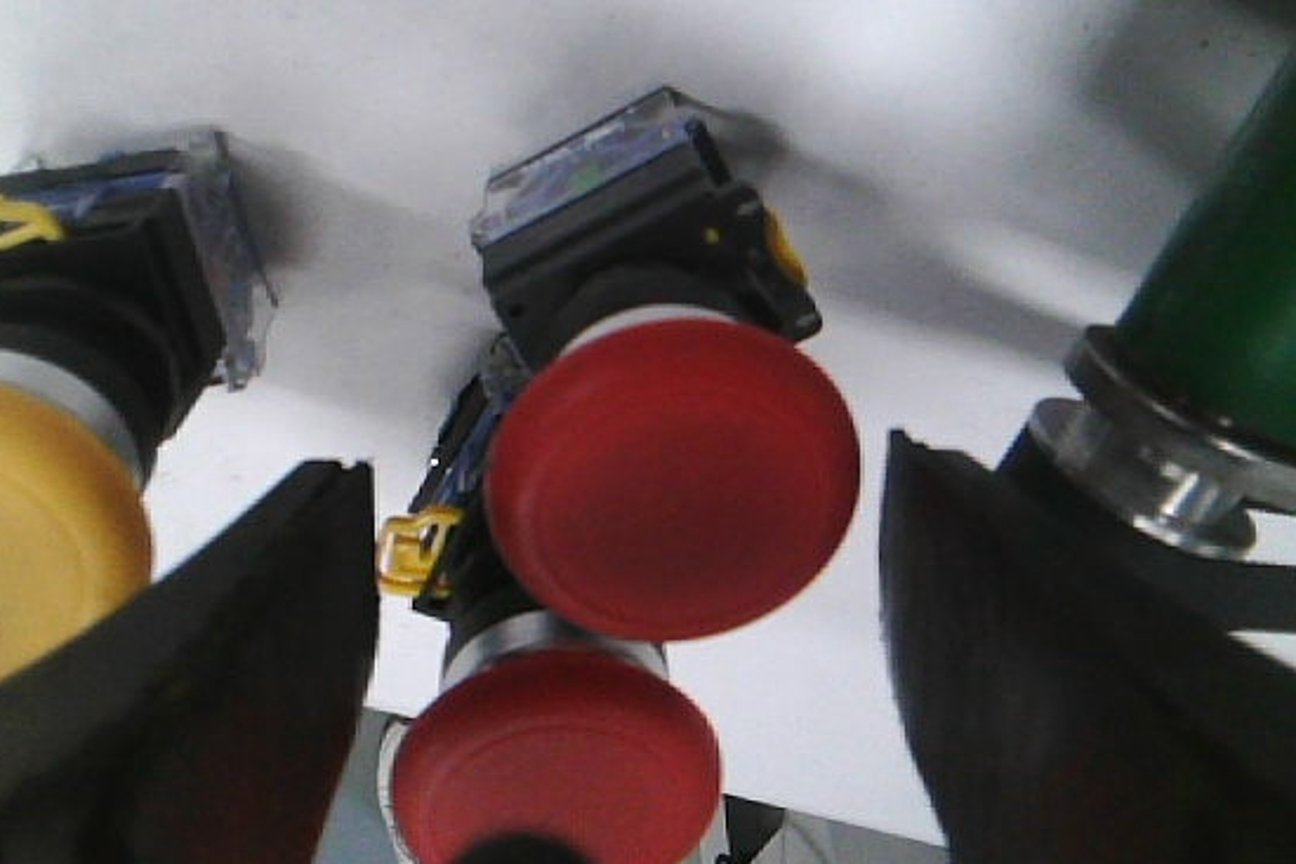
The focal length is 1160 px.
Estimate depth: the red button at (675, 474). Depth: 115 mm.
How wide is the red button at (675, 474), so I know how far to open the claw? Approximately 38 mm.
